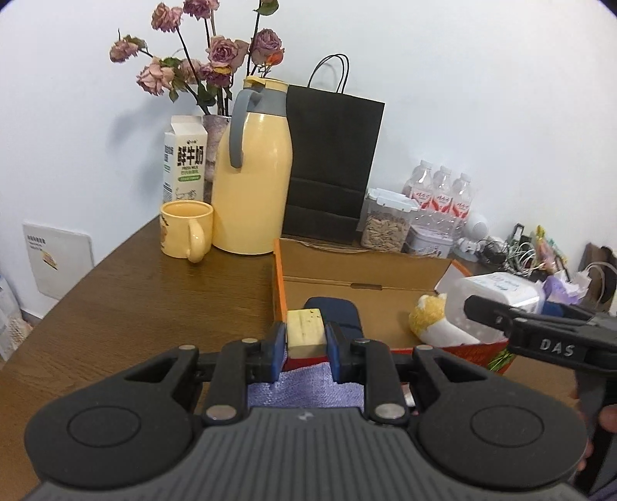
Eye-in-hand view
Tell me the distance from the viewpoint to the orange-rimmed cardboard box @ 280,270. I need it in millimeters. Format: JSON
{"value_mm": 341}
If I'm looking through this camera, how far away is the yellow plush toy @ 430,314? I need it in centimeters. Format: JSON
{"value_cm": 34.8}
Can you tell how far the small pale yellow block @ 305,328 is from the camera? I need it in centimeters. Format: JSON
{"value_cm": 14.3}
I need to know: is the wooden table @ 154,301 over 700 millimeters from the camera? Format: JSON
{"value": false}
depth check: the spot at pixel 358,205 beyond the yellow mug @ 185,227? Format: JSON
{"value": true}
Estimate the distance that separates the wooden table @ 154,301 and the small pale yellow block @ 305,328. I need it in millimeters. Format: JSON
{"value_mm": 293}
